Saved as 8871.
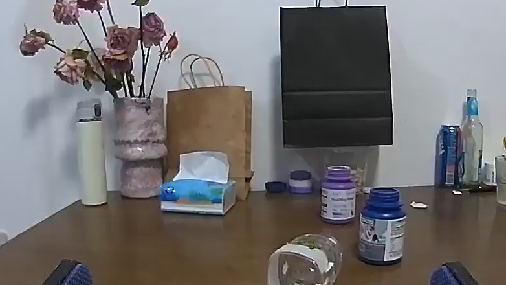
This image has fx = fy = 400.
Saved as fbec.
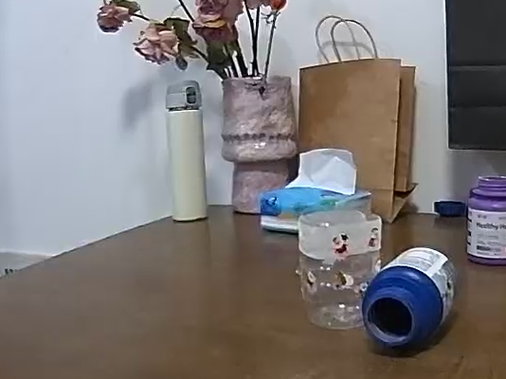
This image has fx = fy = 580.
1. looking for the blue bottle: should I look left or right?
right
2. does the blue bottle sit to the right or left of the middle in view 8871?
right
